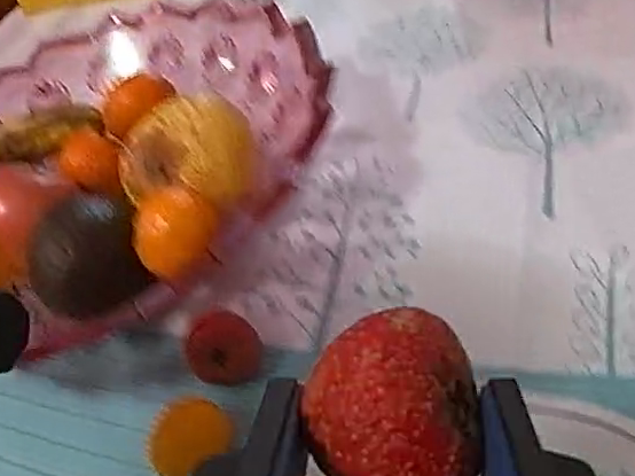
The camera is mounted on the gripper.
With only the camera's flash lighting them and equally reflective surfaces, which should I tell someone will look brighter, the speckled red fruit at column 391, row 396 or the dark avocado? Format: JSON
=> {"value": "the speckled red fruit"}
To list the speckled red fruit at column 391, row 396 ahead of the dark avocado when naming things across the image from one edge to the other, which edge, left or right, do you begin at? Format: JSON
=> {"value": "right"}
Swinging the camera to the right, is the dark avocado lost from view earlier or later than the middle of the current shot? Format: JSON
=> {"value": "earlier"}
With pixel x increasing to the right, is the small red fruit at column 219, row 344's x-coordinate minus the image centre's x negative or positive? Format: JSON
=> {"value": "negative"}
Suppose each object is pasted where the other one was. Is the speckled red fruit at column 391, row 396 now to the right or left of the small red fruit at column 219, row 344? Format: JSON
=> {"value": "left"}
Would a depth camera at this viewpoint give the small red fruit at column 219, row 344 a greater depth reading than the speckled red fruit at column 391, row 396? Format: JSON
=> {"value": "yes"}
